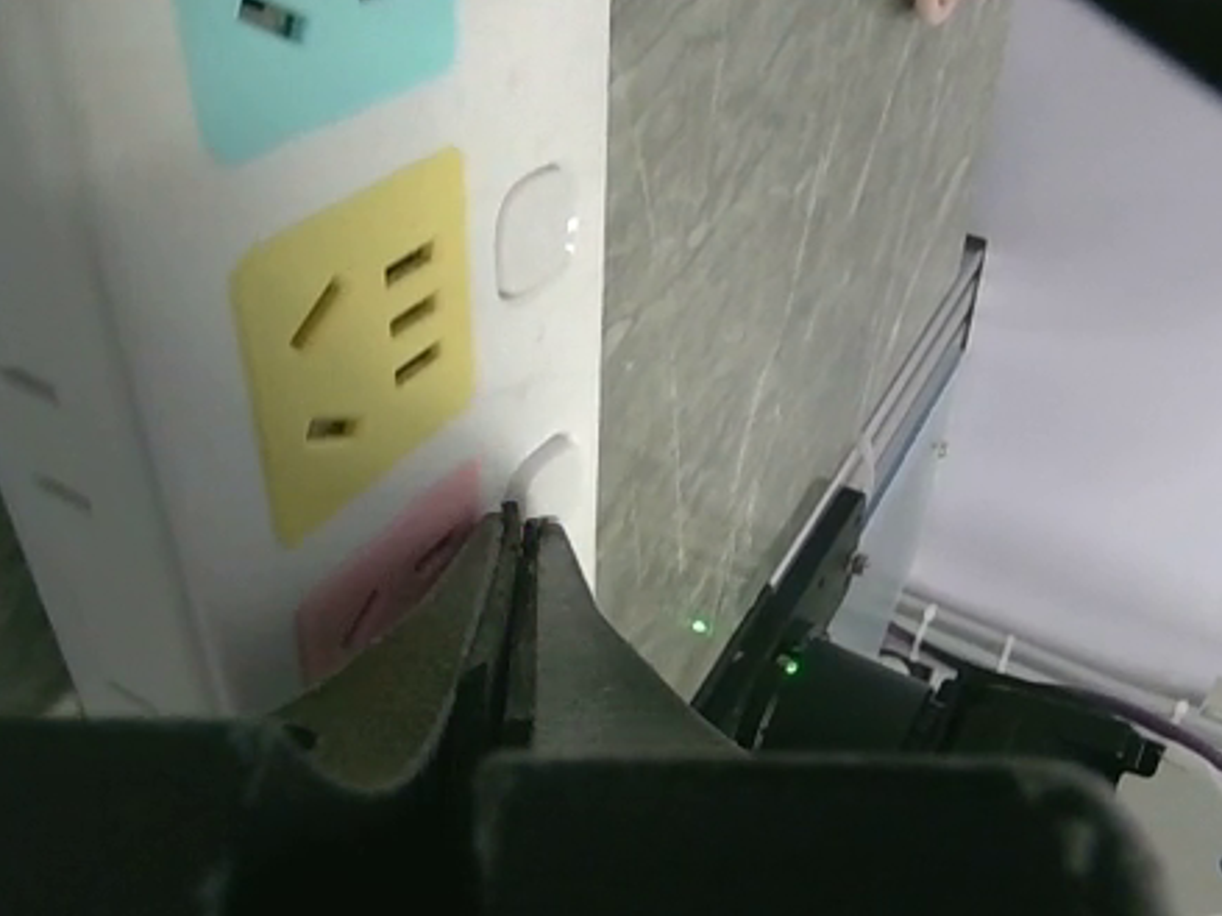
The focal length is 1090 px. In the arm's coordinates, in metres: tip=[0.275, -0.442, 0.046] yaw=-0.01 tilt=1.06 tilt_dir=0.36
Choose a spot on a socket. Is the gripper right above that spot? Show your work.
Socket: at (15, 154)
Where the gripper would land: (329, 462)
Error right in the picture ≈ -0.051 m
Error up in the picture ≈ 0.066 m
Picture right, in the arm's axes = (cos(yaw), sin(yaw)) = (cos(-0.01), sin(-0.01)) = (1.000, -0.010)
Picture up, in the arm's axes = (-sin(yaw), cos(yaw)) = (0.010, 1.000)
Move = error right × picture right + error up × picture up = -0.051 × (1.000, -0.010) + 0.066 × (0.010, 1.000) = (-0.050, 0.067) m
Target = tip + move = (0.275, -0.442) + (-0.050, 0.067) = (0.225, -0.375) m
Distance to move = √((-0.050)² + 0.067²) = 0.084 m
Lined up (within 0.02 m)? 0.084 ≥ 0.02, so no
